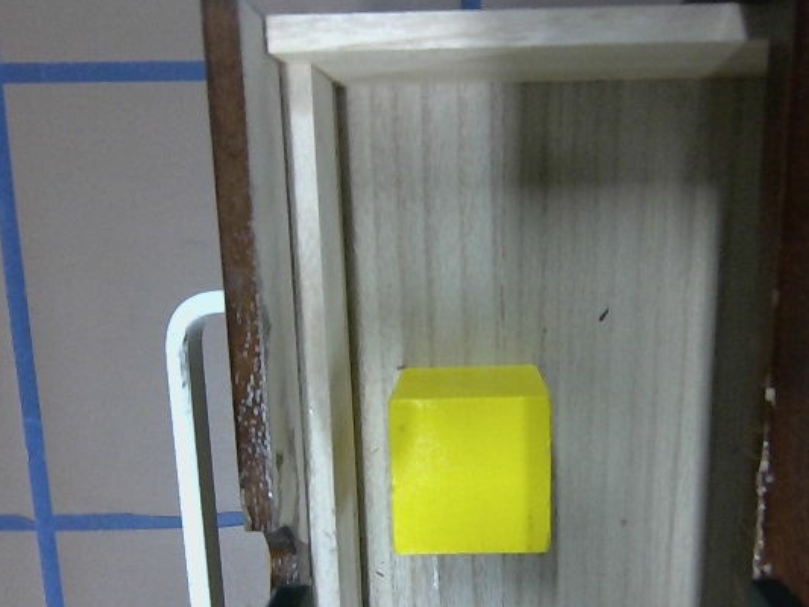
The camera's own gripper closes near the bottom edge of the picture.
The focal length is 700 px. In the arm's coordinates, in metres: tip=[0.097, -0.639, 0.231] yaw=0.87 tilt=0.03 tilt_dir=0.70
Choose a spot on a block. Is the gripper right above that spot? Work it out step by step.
Block: at (469, 427)
Where the gripper would land: (504, 508)
Error right in the picture ≈ -0.011 m
Error up in the picture ≈ 0.026 m
Picture right, in the arm's axes = (cos(yaw), sin(yaw)) = (cos(0.87), sin(0.87)) = (0.645, 0.764)
Picture up, in the arm's axes = (-sin(yaw), cos(yaw)) = (-0.764, 0.645)
Move = error right × picture right + error up × picture up = -0.011 × (0.645, 0.764) + 0.026 × (-0.764, 0.645) = (-0.027, 0.008) m
New position = tip + move = (0.097, -0.639) + (-0.027, 0.008) = (0.070, -0.631) m
Distance to move = √((-0.027)² + 0.008²) = 0.028 m
Lined up (within 0.02 m)? 0.028 ≥ 0.02, so no
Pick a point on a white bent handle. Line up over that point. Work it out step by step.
White bent handle: at (182, 342)
Where the gripper would land: (504, 508)
Error right in the picture ≈ -0.101 m
Error up in the picture ≈ 0.053 m
Picture right, in the arm's axes = (cos(yaw), sin(yaw)) = (cos(0.87), sin(0.87)) = (0.645, 0.764)
Picture up, in the arm's axes = (-sin(yaw), cos(yaw)) = (-0.764, 0.645)
Move = error right × picture right + error up × picture up = -0.101 × (0.645, 0.764) + 0.053 × (-0.764, 0.645) = (-0.106, -0.043) m
New position = tip + move = (0.097, -0.639) + (-0.106, -0.043) = (-0.009, -0.682) m
Distance to move = √((-0.106)² + (-0.043)²) = 0.114 m
Lined up to begin with (within 0.02 m)? 0.114 ≥ 0.02, so no
